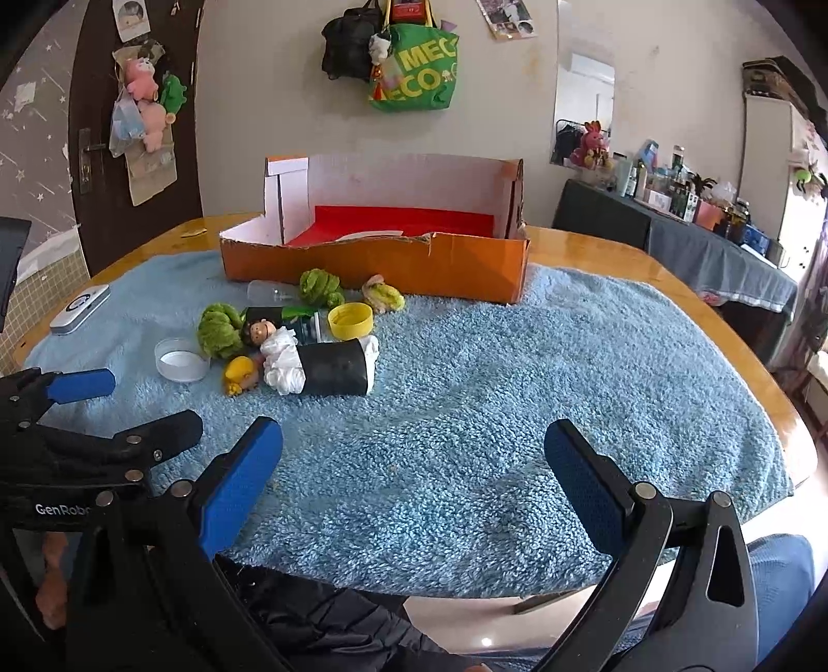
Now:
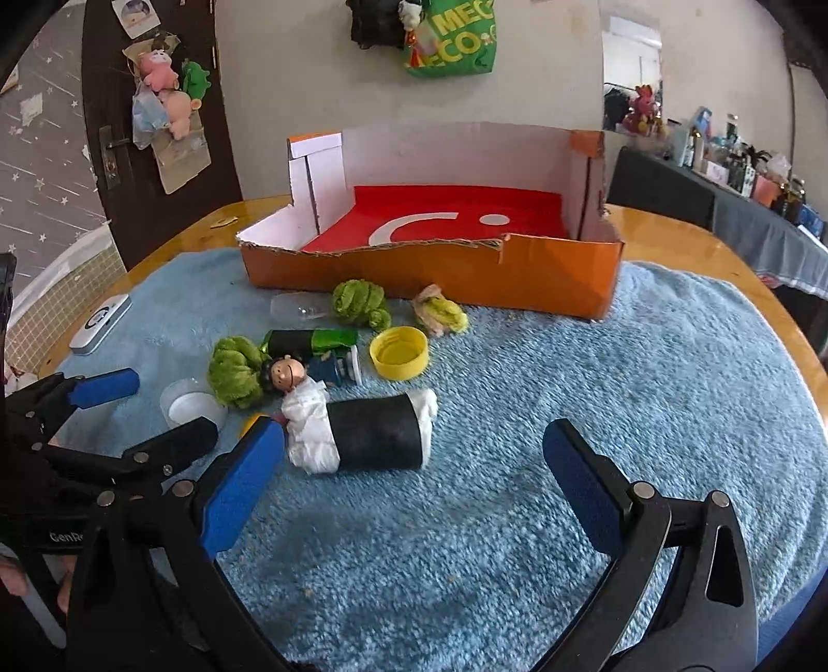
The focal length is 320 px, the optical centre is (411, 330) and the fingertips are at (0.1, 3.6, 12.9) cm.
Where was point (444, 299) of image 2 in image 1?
[386, 285]
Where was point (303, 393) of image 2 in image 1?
[278, 336]
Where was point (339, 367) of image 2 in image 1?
[304, 329]
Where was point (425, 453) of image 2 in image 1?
[370, 382]
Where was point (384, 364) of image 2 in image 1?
[339, 325]
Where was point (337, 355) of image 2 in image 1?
[302, 320]
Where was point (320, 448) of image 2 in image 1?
[290, 371]
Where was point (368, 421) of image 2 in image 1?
[326, 359]
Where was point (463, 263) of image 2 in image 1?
[402, 258]
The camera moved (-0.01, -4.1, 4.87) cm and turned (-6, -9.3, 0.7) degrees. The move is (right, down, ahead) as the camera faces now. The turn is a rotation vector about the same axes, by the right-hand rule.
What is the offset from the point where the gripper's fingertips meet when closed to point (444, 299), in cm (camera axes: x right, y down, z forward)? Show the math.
Match in image 1: (386, 285)
Lens distortion: small
With the camera's turn undone = (386, 285) rotated by (6, 9.3, -0.7) degrees = (437, 250)
Disparity in y = 250 − 299 = -49 px
Pixels from centre = 250 − 330 = -80 px
Depth = (focal length × move down − pixels from centre × move ahead) / disparity = (320 × (-4.1) − (-80) × 4.87) / (-49) = (-1312 − (-389.6)) / (-49) = -922.4 / (-49) = 18.8 cm
Right of the camera = (x − centre x) × depth / focal length = (444 − 411) × 18.8 / 320 = 1.9 cm
Down from the camera = (y − centre y) × depth / focal length = (299 − 330) × 18.8 / 320 = -1.8 cm
From the fingertips = (right, down, depth) − fingertips = (1.9, -1.8, 18.8) − (0.1, 3.6, 12.9) = (1.8, -5.4, 5.9) cm
Between the fingers? no
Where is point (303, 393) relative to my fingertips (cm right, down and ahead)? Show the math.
Match in image 1: (278, 336)
Lens distortion: small
With the camera's turn undone = (278, 336) rotated by (6, 9.3, -0.7) degrees = (335, 304)
Disparity in y = 304 − 393 = -89 px
Pixels from centre = 304 − 330 = -26 px
Depth = (focal length × move down − pixels from centre × move ahead) / disparity = (320 × (-4.1) − (-26) × 4.87) / (-89) = (-1312 − (-126.62)) / (-89) = -1185.38 / (-89) = 13.3 cm
Right of the camera ≈ -4.7 cm
Down from the camera ≈ 2.8 cm
From the fingertips = (right, down, depth) − fingertips = (-4.7, 2.8, 13.3) − (0.1, 3.6, 12.9) = (-4.8, -0.8, 0.4) cm
Between the fingers? maybe
